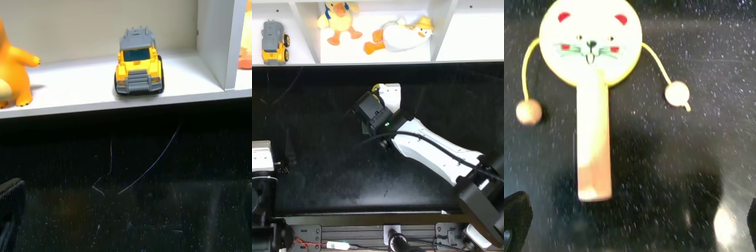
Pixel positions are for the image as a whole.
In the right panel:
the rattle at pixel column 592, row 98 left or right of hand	left
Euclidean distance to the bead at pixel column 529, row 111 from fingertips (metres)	0.066
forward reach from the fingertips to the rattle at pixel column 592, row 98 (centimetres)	2.0
